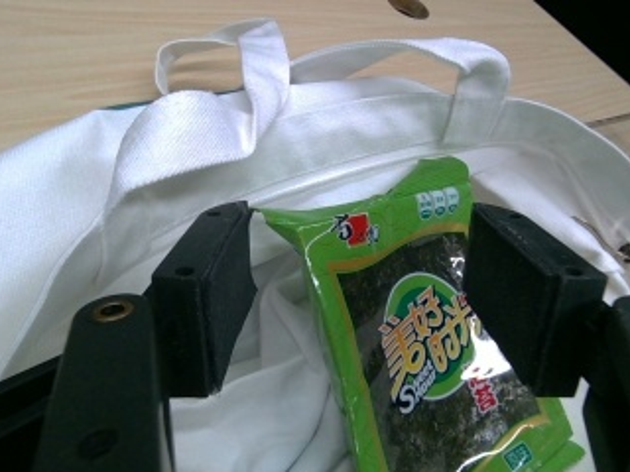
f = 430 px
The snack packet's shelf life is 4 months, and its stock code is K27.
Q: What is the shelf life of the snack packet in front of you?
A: The snack packet's shelf life is 4 months.
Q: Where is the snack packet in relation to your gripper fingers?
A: The snack packet is between the two gripper fingers.
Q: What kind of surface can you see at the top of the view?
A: It is a light wood-look surface.
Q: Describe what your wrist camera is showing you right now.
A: A white cloth bag with fabric handles lies on a light wood-look surface. A shiny green snack packet with a dark patterned front is between the black gripper fingers, at the bag's opening.
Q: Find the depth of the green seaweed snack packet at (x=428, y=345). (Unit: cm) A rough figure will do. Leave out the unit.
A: 17
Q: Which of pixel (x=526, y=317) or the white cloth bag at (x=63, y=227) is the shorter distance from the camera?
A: pixel (x=526, y=317)
